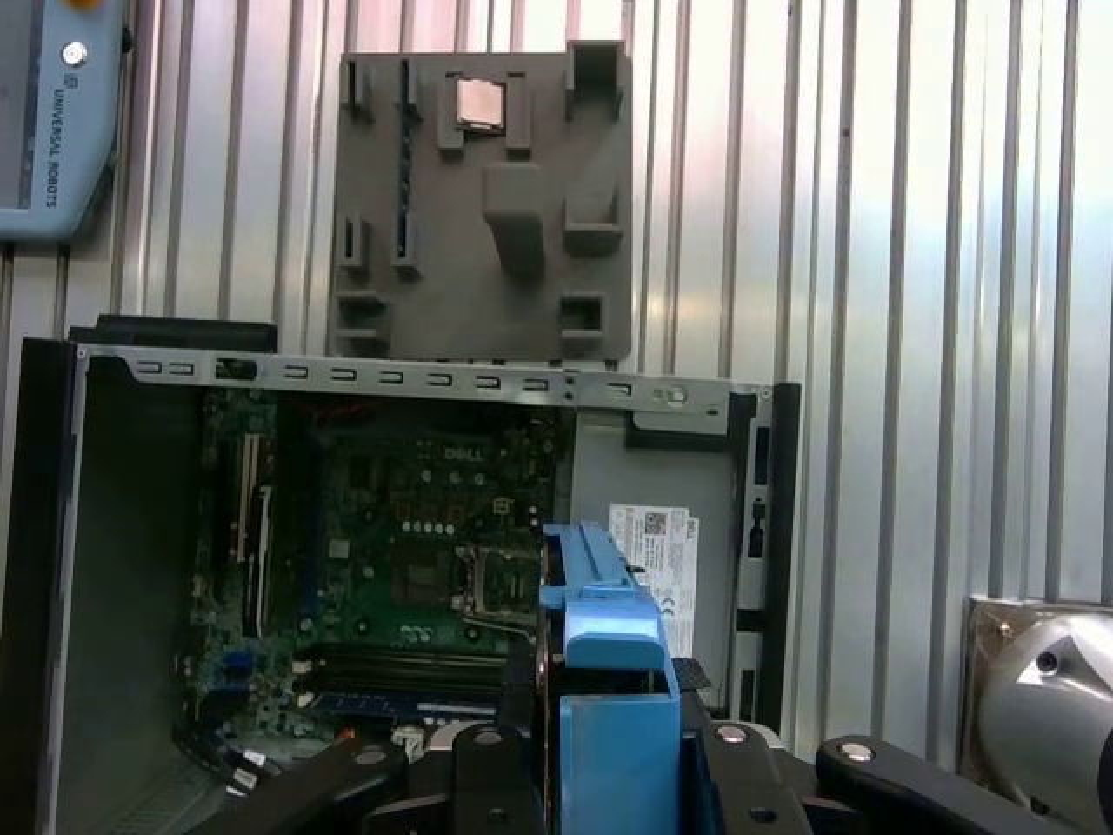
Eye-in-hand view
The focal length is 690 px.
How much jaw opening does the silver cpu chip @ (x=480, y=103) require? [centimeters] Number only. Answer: 3.1
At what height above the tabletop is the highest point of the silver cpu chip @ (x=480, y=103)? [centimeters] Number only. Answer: 2.1
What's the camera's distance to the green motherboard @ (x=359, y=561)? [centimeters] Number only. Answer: 46.8
